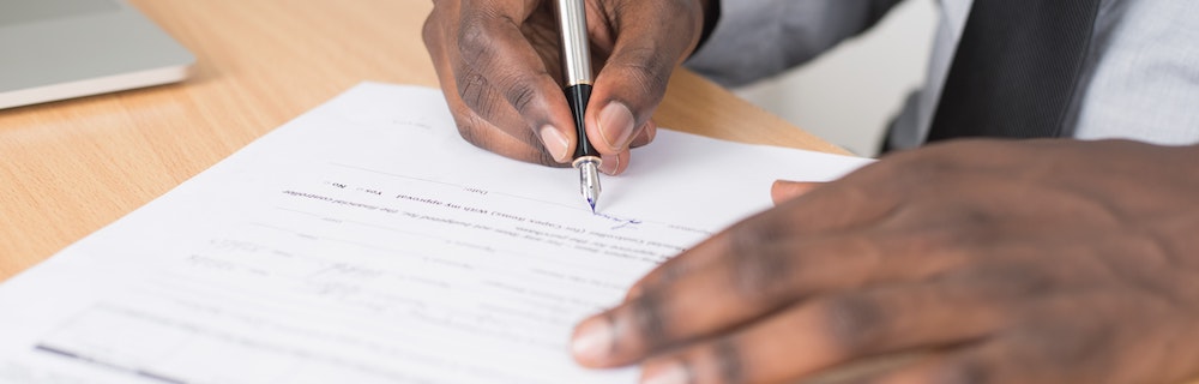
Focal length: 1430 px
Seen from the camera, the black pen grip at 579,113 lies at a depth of 15 inches.
